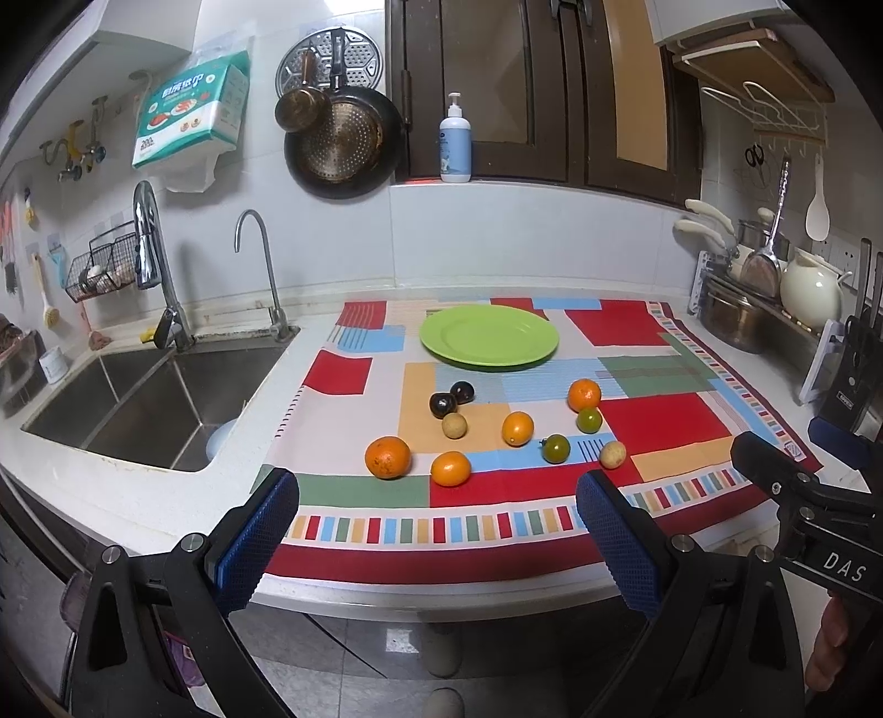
If I want to set a napkin beside the green fruit near (589, 420) on the side facing the small tan fruit near (454, 426), which side of the green fruit near (589, 420) is that in the image, right or left?
Left.
If someone looks at this photo as it is, which side, right or left, should they search for the green fruit near (589, 420)?
Right.
